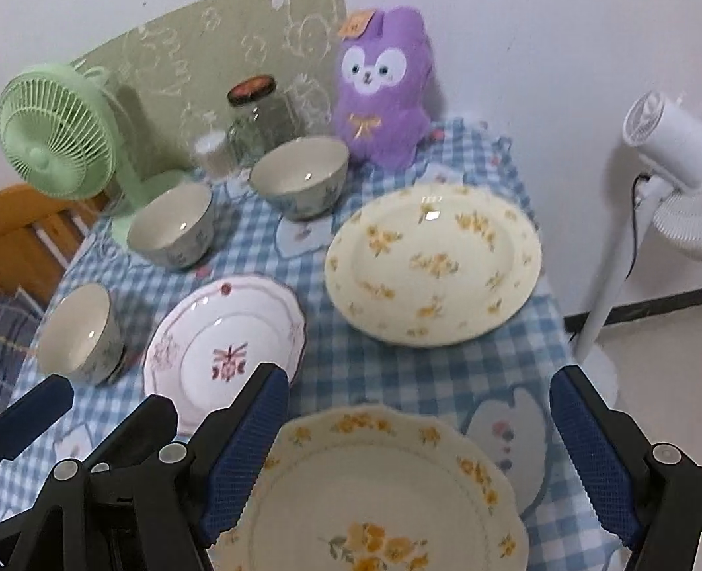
1. Give the depth of pixel column 418, row 387 relative to the camera. (Unit: centimetres) Leave out the unit.
32.6
2. I'm trying to tell which is farther from the camera, pixel column 495, row 431 or pixel column 276, row 250.
pixel column 276, row 250
3. Depth comparison between pixel column 491, row 187 and pixel column 526, row 334: which is farther?
pixel column 491, row 187
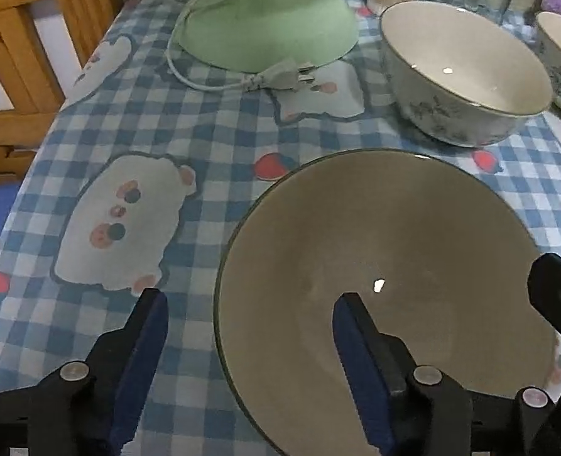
4. Give the depth of pixel column 484, row 66 relative to the camera. (Unit: centimetres) Leave out the unit.
24.6
5. I'm trying to tell which is farther from the camera, pixel column 61, row 133 or pixel column 253, row 448.
pixel column 61, row 133
6. Depth comparison between pixel column 152, row 139 and pixel column 415, row 199: which is farther?
pixel column 152, row 139
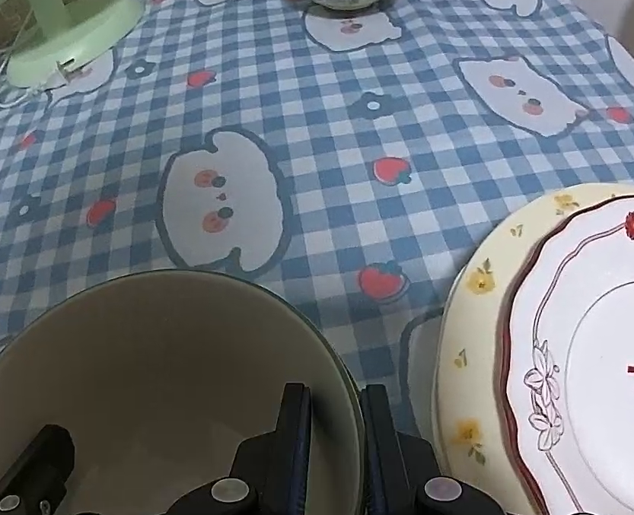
7. Give the depth of pixel column 111, row 359 relative to the camera. (Unit: centimetres) Leave out the unit.
14.9
8. I'm trying to tell which is farther from the camera, pixel column 65, row 336 or pixel column 55, row 494.
pixel column 65, row 336
9. Depth comparison between pixel column 502, row 210 and pixel column 546, row 331: which is farther?
pixel column 502, row 210
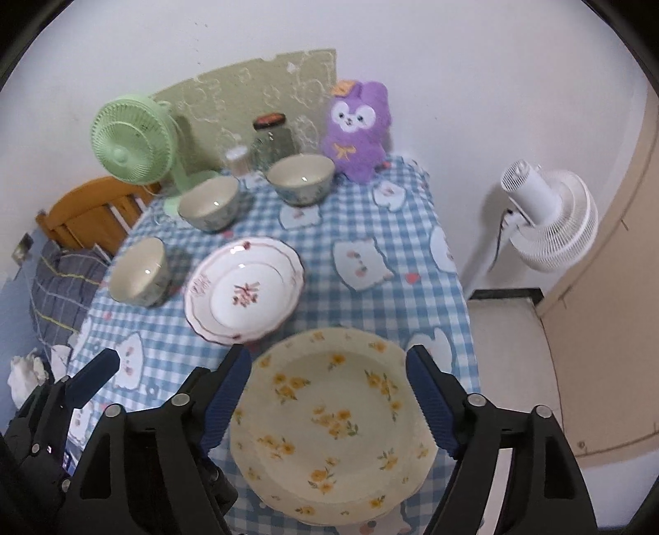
10. Give the depth of pixel column 457, row 112 relative to the camera. (Unit: centimetres) Leave out the unit.
43.8
11. I'm trying to tell which is farther from the camera, pixel column 166, row 314 or pixel column 264, row 148.
pixel column 264, row 148
12. Depth comparison between pixel column 186, row 357 and pixel column 415, row 112: which is farther?
pixel column 415, row 112
